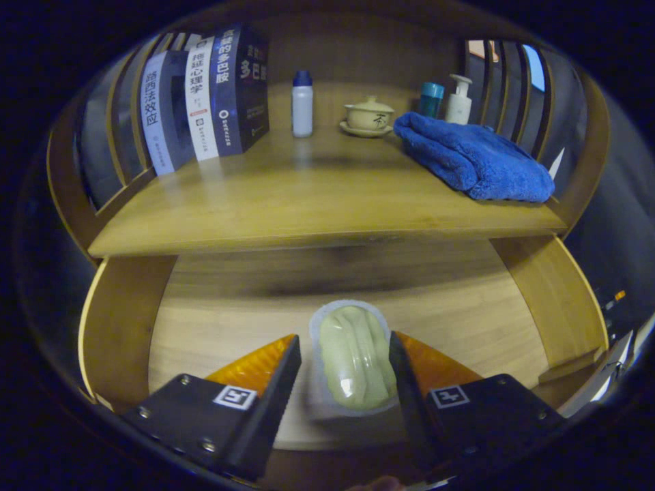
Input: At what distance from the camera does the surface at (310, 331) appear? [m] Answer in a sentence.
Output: Along the camera's viewing axis, the surface at (310, 331) is 0.195 metres out.
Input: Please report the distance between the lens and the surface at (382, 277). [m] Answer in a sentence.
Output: From the viewpoint of this photo, the surface at (382, 277) is 0.249 metres away.
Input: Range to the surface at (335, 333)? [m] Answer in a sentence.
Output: The surface at (335, 333) sits 0.167 metres from the camera.
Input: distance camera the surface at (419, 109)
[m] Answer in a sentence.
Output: The surface at (419, 109) lies at roughly 0.308 metres from the camera.
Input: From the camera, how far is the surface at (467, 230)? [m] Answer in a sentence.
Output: The camera sees the surface at (467, 230) at a depth of 0.146 metres.
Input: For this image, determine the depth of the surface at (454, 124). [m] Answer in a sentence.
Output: Along the camera's viewing axis, the surface at (454, 124) is 0.233 metres out.
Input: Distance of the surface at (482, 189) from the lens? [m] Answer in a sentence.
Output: The surface at (482, 189) has a depth from the camera of 0.161 metres.
